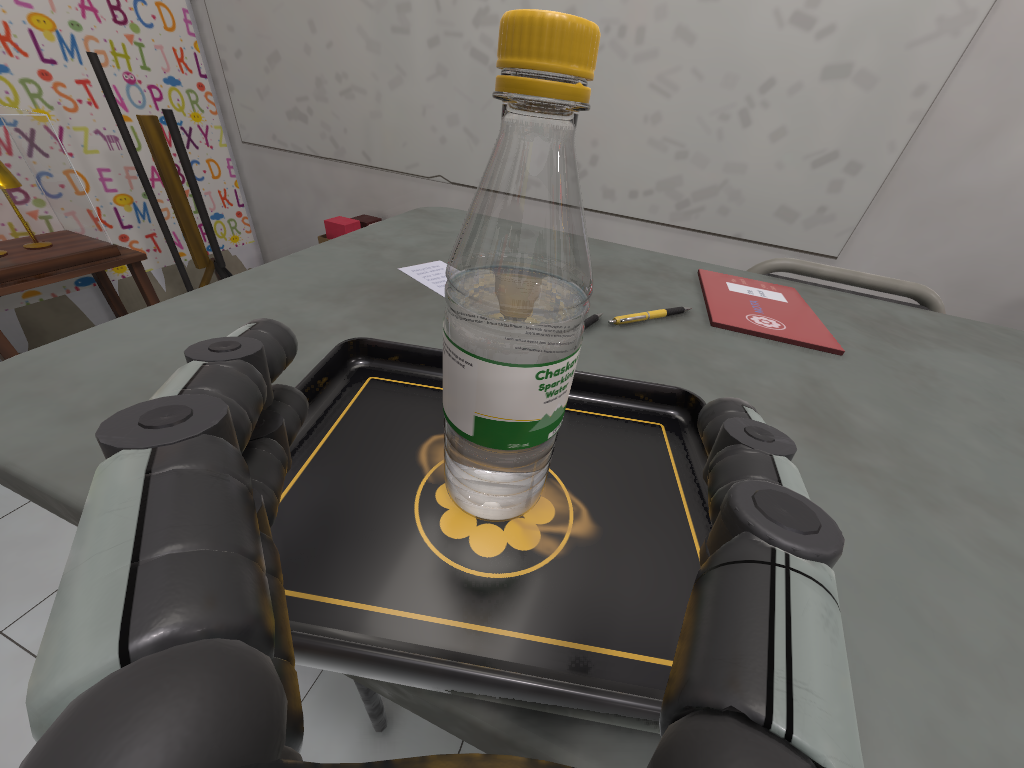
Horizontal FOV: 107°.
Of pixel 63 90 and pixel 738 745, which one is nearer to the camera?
pixel 738 745

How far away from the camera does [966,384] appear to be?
430 millimetres

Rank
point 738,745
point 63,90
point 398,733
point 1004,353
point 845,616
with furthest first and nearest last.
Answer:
point 63,90, point 398,733, point 1004,353, point 845,616, point 738,745

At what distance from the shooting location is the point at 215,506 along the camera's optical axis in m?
0.052

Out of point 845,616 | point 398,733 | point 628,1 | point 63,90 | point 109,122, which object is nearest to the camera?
point 845,616

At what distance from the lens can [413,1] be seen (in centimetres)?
122.2

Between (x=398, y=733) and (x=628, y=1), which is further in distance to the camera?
(x=628, y=1)

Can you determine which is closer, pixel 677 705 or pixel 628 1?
pixel 677 705

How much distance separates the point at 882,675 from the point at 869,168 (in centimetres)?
140.4

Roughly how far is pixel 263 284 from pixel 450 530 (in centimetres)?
39.2

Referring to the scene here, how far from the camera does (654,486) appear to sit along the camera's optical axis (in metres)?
0.255

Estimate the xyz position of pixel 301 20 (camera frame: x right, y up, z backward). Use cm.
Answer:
(-75.4, 130.2, -136.8)

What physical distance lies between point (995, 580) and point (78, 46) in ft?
7.652

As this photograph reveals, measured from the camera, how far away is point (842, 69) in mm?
980

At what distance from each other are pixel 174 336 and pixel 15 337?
170.2 cm

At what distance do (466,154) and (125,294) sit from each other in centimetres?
149.3

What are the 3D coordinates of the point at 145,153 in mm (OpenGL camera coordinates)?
(-1423, 895, -1484)

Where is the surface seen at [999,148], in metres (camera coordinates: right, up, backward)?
(1.226, 0.592, -0.961)

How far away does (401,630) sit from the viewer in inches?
6.76

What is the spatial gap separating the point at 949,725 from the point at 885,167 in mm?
1418

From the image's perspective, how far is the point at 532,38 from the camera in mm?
108

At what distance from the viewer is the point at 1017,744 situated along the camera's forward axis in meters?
0.167

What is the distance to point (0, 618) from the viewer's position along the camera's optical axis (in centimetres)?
76.6
